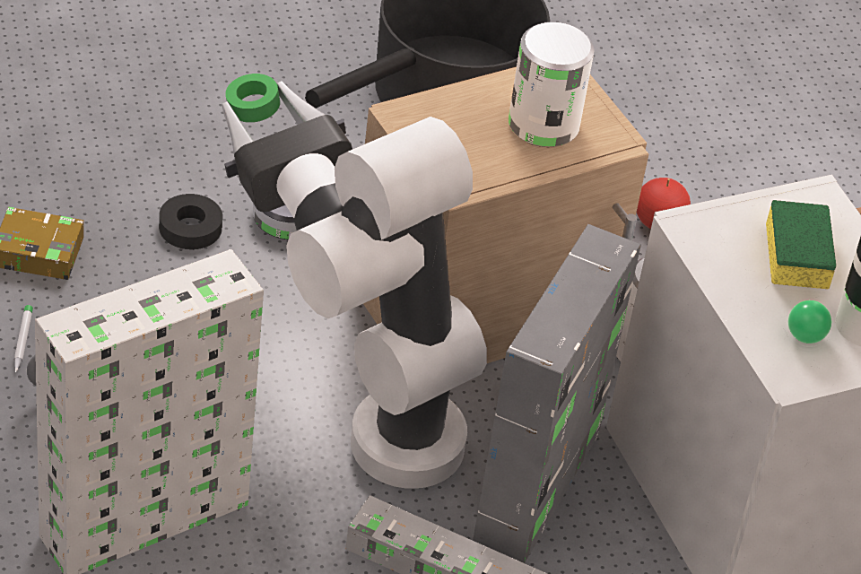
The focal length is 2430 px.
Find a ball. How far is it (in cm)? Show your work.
Position in the image: (809, 321)
Edges: (809, 300), (809, 343)
Size in the image = 343 - 300 = 43 px
Actual size ~ 3.9 cm
Distance from the camera = focal length * actual size / size in the image = 2430 * 3.9 / 43 = 220.4 cm
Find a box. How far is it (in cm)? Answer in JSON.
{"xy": [39, 242], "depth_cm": 263.0}
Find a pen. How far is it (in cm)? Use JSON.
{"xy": [22, 335], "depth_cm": 255.7}
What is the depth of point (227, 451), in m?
2.355
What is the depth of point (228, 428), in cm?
233.0
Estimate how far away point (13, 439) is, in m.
2.467
